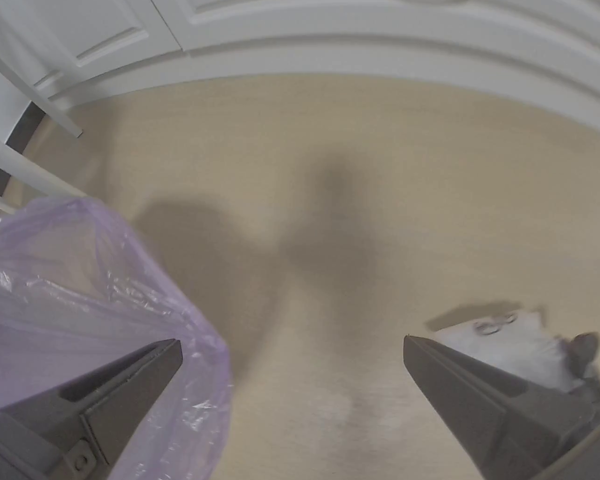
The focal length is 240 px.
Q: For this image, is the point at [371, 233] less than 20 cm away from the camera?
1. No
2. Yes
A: 1
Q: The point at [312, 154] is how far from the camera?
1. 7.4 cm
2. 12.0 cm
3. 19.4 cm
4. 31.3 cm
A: 4
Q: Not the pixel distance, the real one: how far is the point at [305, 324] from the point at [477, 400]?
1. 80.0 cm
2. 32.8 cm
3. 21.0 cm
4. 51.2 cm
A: 3
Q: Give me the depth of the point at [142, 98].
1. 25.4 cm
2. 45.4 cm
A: 2
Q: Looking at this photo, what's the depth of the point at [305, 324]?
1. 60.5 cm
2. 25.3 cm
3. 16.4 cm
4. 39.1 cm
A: 2
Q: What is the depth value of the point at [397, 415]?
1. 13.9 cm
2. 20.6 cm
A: 2
